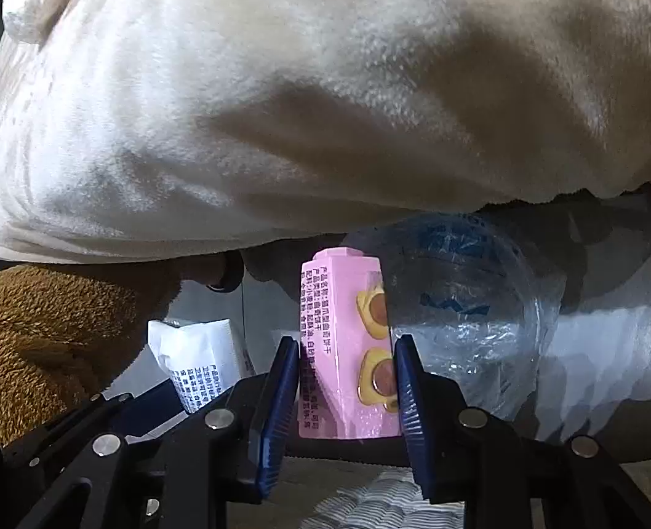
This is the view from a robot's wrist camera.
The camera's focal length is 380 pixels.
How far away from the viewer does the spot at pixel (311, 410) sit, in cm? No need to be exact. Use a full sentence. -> Relative to the camera, the spot at pixel (311, 410) sits at a depth of 11 cm.
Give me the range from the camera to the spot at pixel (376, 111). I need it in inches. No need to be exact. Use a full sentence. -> The camera sees the spot at pixel (376, 111) at a depth of 3 in.
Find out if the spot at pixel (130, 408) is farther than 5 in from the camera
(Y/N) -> Y
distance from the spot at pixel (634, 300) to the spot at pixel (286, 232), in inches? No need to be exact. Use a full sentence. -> The distance from the spot at pixel (634, 300) to the spot at pixel (286, 232) is 17 in.
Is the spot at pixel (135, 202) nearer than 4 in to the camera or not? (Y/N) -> N
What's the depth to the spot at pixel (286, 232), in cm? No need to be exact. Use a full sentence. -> From the viewpoint of this photo, the spot at pixel (286, 232) is 21 cm away.
